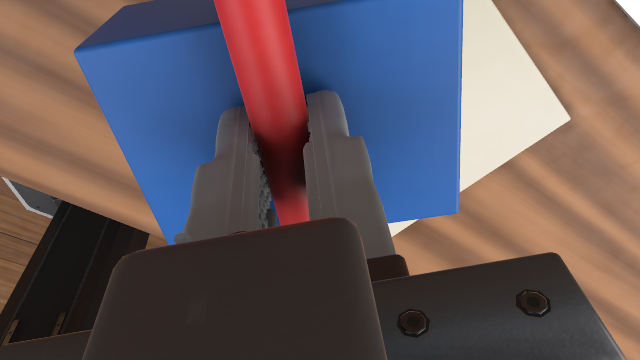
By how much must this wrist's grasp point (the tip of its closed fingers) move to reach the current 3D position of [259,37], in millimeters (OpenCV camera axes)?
(-4, -20, -42)

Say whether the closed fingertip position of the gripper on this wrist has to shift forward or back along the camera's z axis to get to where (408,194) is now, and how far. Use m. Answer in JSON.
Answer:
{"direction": "forward", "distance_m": 0.019}

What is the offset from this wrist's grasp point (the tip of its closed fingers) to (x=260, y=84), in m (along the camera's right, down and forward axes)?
(-0.005, -0.010, -0.034)

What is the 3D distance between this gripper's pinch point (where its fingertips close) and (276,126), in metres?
0.026

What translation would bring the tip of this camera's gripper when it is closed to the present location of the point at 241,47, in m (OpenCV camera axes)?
(-0.009, -0.018, -0.040)

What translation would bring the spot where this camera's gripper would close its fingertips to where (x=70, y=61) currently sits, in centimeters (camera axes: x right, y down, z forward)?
(-16.2, -6.7, 16.1)

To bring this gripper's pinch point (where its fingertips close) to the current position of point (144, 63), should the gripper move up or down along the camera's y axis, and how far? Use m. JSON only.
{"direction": "up", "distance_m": 0.020}

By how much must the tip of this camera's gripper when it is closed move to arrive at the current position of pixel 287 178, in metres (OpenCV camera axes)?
(0.001, 0.015, -0.014)

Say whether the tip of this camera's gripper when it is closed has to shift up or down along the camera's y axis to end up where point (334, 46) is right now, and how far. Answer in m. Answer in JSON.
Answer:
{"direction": "up", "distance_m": 0.025}

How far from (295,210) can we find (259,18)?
0.208 feet

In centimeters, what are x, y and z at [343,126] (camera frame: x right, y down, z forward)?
(0.7, -1.5, 13.1)

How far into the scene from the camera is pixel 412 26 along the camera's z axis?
0.138 meters

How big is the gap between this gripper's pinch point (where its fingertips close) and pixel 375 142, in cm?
3.2

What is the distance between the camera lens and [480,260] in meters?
0.489

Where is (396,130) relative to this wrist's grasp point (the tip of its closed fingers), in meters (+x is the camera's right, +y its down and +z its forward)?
(0.038, -0.001, 0.003)

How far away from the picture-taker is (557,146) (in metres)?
0.399

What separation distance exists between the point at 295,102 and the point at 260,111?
1.0 cm

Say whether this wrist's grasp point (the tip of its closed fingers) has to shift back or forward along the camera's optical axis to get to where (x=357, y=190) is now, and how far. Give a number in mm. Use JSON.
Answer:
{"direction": "back", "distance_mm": 50}

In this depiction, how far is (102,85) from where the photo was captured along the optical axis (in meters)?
0.146
